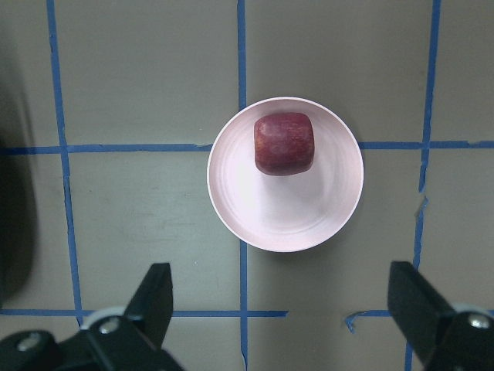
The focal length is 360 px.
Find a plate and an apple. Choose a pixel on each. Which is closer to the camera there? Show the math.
Plate: pixel (283, 214), depth ~ 48.4 cm
Apple: pixel (283, 135), depth ~ 39.4 cm
Comparison: 39.4 < 48.4
Closer to the camera: apple
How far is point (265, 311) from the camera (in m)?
0.514
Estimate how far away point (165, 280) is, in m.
0.135
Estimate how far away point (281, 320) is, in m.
0.516
